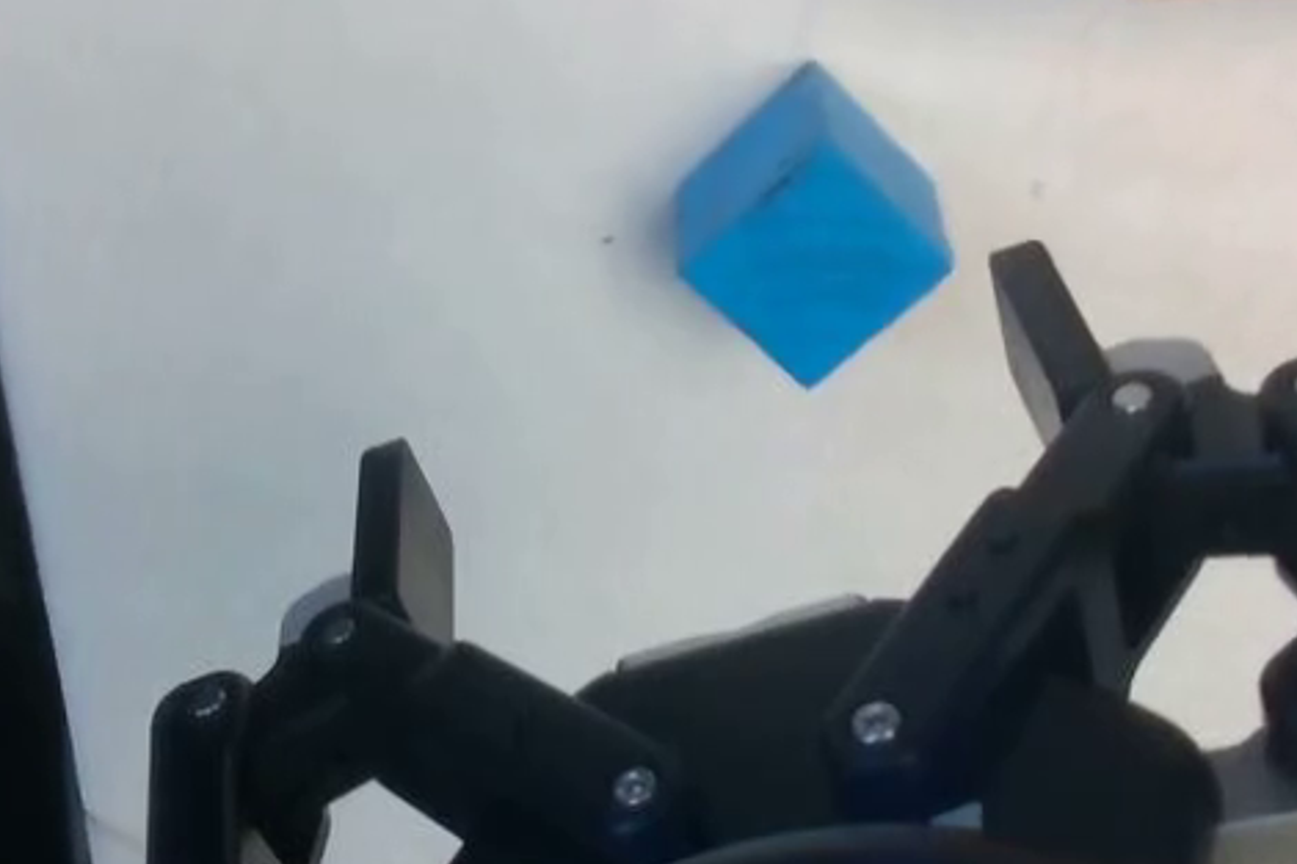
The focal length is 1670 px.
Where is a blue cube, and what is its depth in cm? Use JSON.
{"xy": [812, 222], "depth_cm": 40.6}
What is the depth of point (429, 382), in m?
0.503
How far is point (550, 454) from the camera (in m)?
0.513
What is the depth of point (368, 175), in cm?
46.4
